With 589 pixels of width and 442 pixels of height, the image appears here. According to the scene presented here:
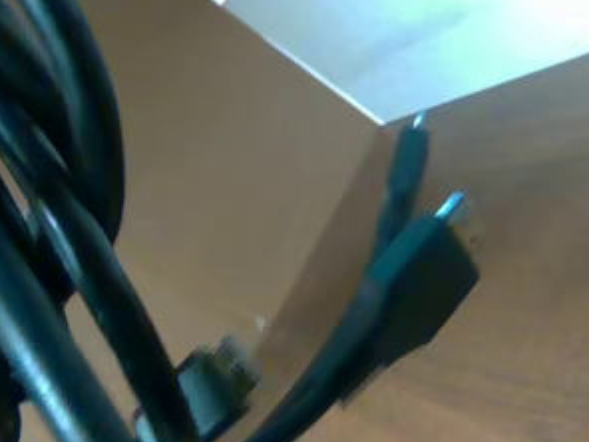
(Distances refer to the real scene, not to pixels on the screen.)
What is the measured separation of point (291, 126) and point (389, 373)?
550mm

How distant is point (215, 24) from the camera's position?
3.600ft

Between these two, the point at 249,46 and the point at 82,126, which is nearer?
the point at 82,126

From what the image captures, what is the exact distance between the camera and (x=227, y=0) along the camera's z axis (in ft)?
3.529

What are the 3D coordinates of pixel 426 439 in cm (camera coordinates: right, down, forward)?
(12.1, 19.7, 59.6)

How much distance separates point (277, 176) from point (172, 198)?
18.4cm

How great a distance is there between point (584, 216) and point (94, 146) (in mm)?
557

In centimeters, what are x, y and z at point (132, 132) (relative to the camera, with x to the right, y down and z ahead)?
(-25.5, -14.2, 103.7)

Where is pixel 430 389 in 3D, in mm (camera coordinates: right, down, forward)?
(133, 162, 631)

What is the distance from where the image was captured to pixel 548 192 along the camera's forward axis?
0.636m

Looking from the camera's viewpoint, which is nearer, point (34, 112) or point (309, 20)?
point (34, 112)

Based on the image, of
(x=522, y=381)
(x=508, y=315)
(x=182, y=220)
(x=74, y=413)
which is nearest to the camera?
(x=74, y=413)

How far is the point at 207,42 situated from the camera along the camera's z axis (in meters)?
1.090

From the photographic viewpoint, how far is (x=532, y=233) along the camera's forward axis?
24.52 inches

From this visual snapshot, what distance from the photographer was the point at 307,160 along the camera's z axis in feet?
3.747

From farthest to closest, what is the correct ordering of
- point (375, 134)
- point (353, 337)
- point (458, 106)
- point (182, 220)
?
point (375, 134) > point (182, 220) > point (458, 106) > point (353, 337)

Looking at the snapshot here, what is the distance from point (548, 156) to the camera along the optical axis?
0.669m

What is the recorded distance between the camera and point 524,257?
614mm

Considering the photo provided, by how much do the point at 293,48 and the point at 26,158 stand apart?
105.3cm

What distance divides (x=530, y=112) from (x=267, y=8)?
0.484 m

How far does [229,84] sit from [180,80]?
0.085 m

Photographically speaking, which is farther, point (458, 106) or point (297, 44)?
point (297, 44)

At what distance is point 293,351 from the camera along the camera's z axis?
3.137 feet
